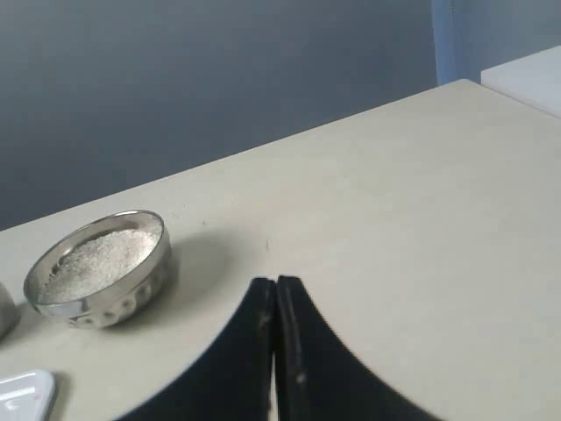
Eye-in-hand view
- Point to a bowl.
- (118, 297)
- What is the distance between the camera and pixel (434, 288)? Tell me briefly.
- 35.0 cm from the camera.
